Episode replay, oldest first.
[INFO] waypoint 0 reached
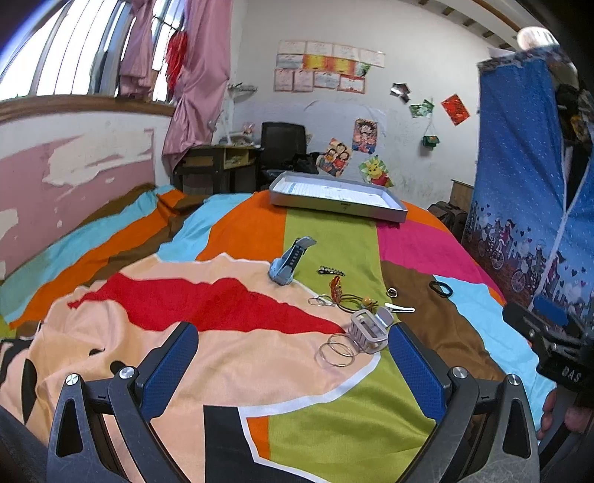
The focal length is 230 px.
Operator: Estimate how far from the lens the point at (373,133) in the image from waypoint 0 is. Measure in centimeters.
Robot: 200.2
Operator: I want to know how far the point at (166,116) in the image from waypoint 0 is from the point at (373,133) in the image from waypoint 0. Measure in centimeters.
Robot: 192.2
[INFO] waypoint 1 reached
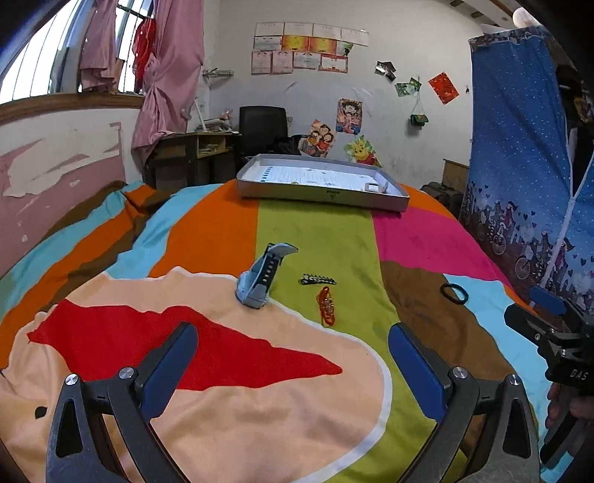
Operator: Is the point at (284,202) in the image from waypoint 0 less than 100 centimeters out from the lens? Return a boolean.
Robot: true
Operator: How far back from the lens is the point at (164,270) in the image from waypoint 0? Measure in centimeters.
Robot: 37.8
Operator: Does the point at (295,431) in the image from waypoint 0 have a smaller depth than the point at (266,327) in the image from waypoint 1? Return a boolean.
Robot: true
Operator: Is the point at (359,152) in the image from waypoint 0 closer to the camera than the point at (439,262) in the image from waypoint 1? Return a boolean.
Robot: false
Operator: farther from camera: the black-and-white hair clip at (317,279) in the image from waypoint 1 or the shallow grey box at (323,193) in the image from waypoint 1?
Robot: shallow grey box
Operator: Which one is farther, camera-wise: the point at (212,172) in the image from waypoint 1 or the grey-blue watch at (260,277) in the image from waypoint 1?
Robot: point at (212,172) in the image from waypoint 1
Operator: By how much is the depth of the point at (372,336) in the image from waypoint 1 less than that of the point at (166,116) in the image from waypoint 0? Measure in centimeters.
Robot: 76.2
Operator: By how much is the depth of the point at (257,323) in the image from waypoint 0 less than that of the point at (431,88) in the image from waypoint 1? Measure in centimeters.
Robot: 130.0
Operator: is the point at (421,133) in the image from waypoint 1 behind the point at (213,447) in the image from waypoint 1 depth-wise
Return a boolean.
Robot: true
